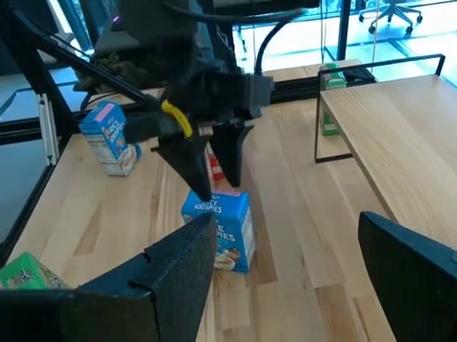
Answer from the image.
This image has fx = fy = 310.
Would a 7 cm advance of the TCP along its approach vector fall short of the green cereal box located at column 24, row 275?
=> Yep
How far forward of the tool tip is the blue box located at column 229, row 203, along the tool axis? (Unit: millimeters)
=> 230 mm
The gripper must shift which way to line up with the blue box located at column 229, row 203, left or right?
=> Left
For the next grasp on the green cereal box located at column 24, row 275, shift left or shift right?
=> Left
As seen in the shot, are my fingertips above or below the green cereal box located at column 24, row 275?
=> Above
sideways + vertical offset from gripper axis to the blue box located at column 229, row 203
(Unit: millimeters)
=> Left: 49 mm and down: 106 mm
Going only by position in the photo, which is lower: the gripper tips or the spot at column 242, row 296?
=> The spot at column 242, row 296
